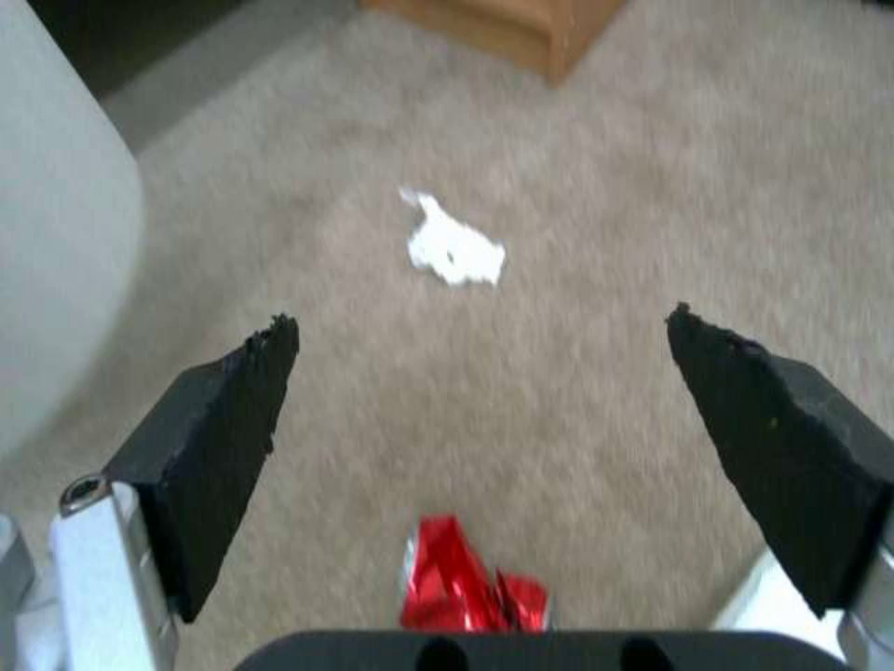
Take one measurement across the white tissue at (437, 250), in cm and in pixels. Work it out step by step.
Actual size: about 6.0 cm
Endpoints: (426, 268), (458, 222)
Size in pixels = sqrt((458 - 426)^2 + (268 - 222)^2) = 56 px
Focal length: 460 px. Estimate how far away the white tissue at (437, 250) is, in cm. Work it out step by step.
Depth = focal length * actual size / size in pixels = 460 * 6.0 / 56 = 49.3 cm
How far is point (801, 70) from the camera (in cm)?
63.6
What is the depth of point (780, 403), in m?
0.085
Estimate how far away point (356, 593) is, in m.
0.357
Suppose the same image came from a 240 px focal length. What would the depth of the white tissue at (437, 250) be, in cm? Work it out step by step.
Depth = focal length * actual size / size in pixels = 240 * 6.0 / 56 = 25.7 cm
